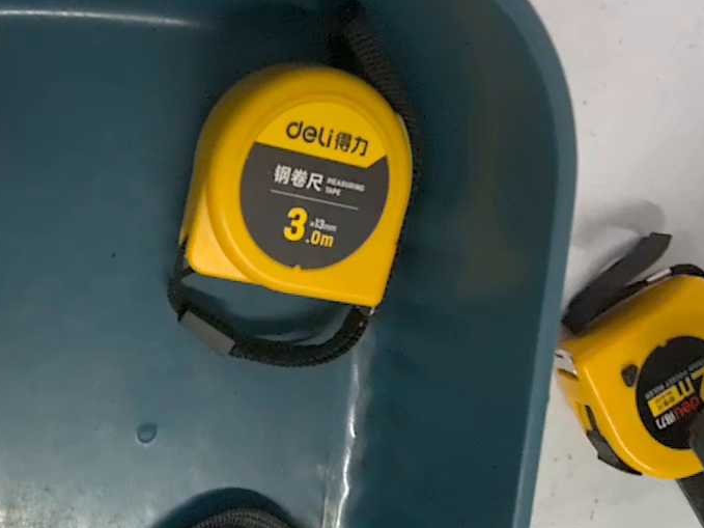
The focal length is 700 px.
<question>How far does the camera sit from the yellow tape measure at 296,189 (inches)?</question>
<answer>Approx. 6.7 in.</answer>
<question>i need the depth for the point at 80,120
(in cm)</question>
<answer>Approx. 16.6 cm.</answer>
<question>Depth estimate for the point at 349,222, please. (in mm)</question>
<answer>Approx. 179 mm.</answer>
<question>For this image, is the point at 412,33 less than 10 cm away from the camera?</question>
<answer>Nope.</answer>
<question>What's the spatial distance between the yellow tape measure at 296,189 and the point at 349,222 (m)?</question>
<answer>Approx. 0.018 m.</answer>
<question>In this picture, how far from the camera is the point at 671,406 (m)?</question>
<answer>Approx. 0.253 m.</answer>
